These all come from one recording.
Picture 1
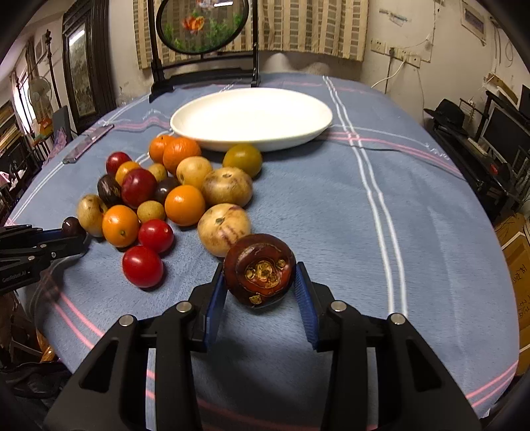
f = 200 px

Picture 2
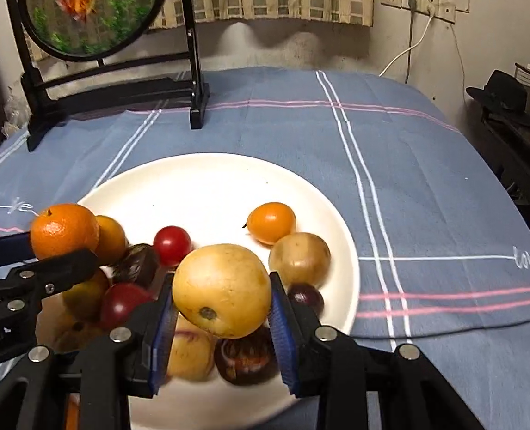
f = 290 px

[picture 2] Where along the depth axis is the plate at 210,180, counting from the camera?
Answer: 280 mm.
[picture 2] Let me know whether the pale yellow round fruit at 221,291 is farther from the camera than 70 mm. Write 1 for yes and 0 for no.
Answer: 1
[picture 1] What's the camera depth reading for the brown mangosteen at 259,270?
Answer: 104 mm.
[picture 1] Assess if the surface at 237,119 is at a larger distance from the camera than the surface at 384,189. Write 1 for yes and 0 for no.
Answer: 1
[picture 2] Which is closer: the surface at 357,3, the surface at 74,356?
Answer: The surface at 74,356.
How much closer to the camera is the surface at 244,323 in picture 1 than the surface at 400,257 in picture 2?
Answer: 106 mm.
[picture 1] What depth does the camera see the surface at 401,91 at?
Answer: 849 mm.
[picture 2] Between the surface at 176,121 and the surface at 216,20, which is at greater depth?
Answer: The surface at 216,20.
